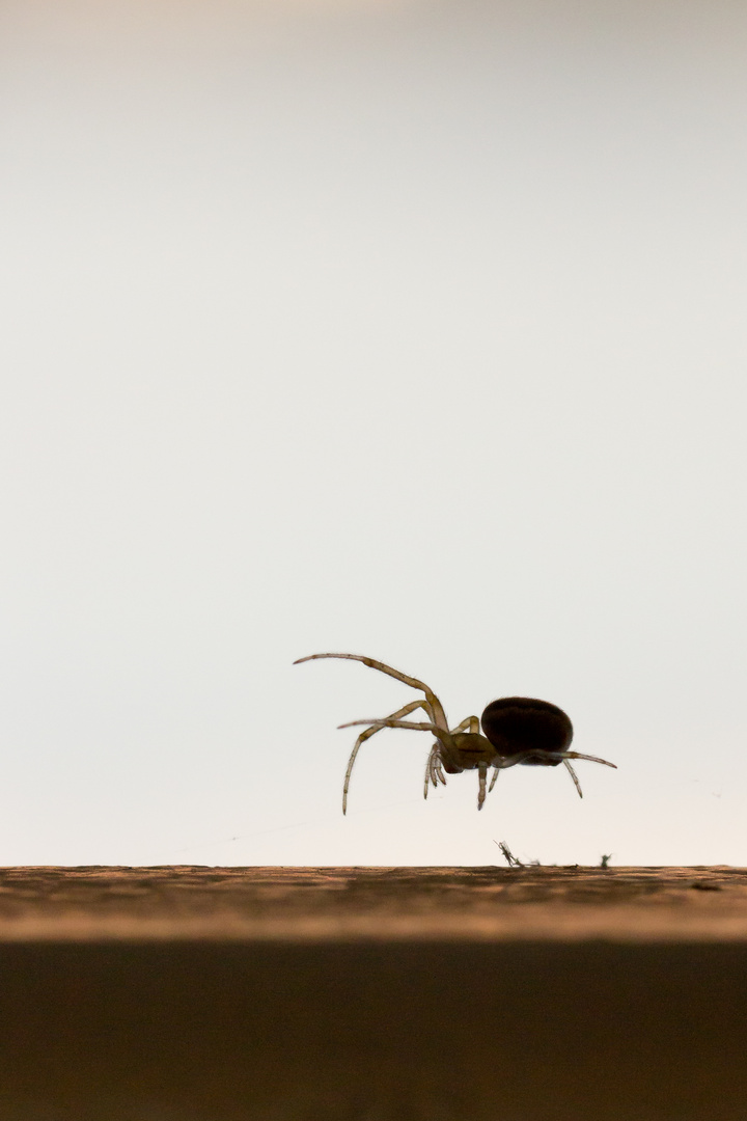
<question>the camera and the spider at column 466, row 741 more than 10 cm apart? Reply YES or NO.</question>
<answer>NO</answer>
<question>What's the depth of pixel column 102, row 961 in this frame? A rough figure will do. Answer in a sentence.</question>
<answer>From the lens, pixel column 102, row 961 is about 2 cm away.</answer>
<question>From this vantage point, how far off is pixel column 652, row 922? A rough figure will do. Answer in a sentence.</question>
<answer>The camera is separated from pixel column 652, row 922 by 2 cm.</answer>
<question>What's the distance between pixel column 102, row 961 and the spider at column 466, row 741? A rough figure will do. Answer in a sentence.</question>
<answer>A string stretched from pixel column 102, row 961 to the spider at column 466, row 741 would measure 3 cm.</answer>
<question>Pixel column 520, row 930 is less than 4 cm from camera, true? Reply YES or NO.</question>
<answer>YES</answer>
<question>What's the range from the camera to pixel column 57, row 914? A rough figure will do. Answer in a sentence.</question>
<answer>The estimated depth of pixel column 57, row 914 from the camera is 2 cm.</answer>
